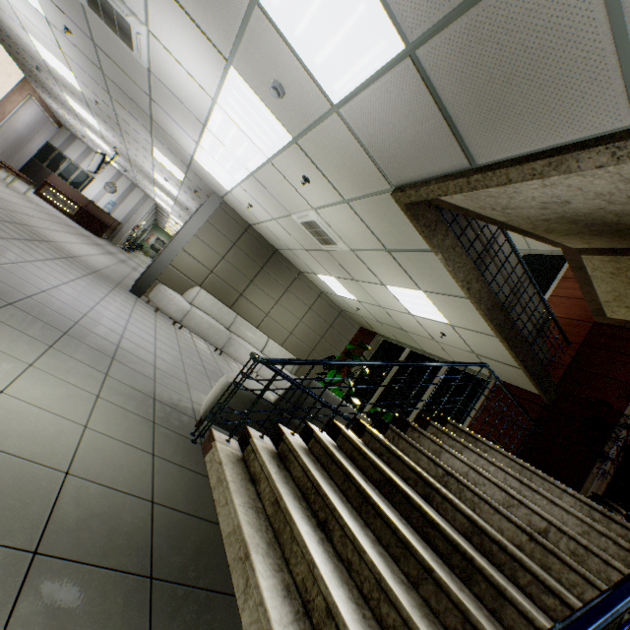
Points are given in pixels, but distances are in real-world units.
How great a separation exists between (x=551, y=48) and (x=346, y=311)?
8807 millimetres

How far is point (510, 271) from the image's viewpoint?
5.01m

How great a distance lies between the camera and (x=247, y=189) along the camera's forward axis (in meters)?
6.43

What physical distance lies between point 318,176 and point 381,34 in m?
2.14

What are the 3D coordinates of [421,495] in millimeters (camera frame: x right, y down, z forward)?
(938, 1587, 2768)

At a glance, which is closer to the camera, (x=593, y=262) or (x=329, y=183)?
(x=329, y=183)

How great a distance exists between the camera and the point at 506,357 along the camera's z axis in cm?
537

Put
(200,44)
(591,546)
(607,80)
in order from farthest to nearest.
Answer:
1. (200,44)
2. (591,546)
3. (607,80)

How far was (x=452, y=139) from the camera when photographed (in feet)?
8.11

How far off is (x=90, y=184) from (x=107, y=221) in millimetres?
3624

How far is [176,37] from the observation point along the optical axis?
3615 mm

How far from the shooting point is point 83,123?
11.6m

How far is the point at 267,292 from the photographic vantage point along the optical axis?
9.28 metres

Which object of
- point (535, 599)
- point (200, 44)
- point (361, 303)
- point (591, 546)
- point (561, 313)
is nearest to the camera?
point (535, 599)

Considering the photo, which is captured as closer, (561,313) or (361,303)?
(561,313)

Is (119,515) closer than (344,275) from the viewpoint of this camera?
Yes

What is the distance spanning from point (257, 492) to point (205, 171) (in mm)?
6976

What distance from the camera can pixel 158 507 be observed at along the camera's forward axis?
1904mm

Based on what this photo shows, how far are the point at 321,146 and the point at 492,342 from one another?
159 inches

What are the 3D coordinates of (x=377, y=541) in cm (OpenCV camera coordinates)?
(43, 157, 218)

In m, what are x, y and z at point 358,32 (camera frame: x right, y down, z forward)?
(0.31, -1.99, 2.22)

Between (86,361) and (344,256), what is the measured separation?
4.51m

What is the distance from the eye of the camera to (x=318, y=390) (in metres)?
3.81
